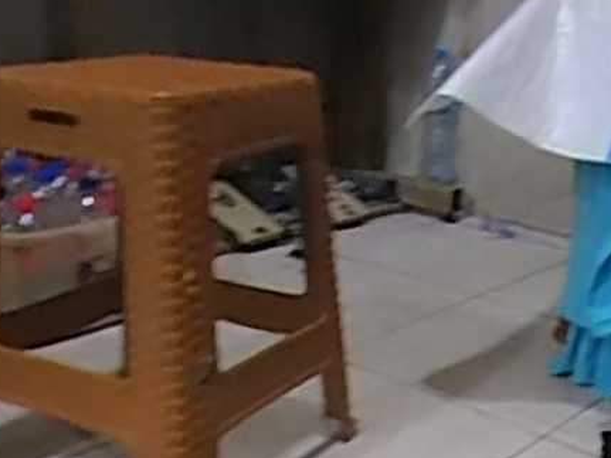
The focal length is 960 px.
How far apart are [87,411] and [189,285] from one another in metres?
0.176

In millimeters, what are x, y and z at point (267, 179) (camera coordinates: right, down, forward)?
(-79, -106, 2098)

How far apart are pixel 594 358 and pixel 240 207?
2.571 ft

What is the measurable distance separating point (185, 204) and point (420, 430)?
45.7 centimetres

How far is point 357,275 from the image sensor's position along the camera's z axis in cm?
164.6

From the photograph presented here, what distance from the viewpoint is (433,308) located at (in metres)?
1.644

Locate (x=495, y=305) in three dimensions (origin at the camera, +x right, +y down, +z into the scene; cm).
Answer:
(32.2, 13.0, 161.2)

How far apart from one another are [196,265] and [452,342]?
73.7 centimetres

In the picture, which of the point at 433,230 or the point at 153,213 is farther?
the point at 433,230

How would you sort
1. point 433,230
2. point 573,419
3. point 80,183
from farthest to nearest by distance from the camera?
point 433,230 > point 80,183 > point 573,419

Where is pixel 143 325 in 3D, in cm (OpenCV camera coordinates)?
(-15.0, 9.1, 94.5)

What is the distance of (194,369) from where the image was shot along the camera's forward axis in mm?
961

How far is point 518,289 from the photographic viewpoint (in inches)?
63.80

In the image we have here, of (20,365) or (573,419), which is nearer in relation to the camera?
(20,365)

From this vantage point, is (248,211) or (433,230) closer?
(248,211)

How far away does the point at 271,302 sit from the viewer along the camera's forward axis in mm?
1252

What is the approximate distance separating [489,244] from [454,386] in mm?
778

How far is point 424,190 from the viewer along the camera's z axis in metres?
2.150

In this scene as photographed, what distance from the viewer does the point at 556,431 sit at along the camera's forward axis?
121.8cm

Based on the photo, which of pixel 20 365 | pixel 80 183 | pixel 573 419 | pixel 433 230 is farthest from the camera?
pixel 433 230

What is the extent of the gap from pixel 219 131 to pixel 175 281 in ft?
0.522

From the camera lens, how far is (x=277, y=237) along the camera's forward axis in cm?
187.5

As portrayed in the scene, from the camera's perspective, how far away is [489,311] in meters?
1.609
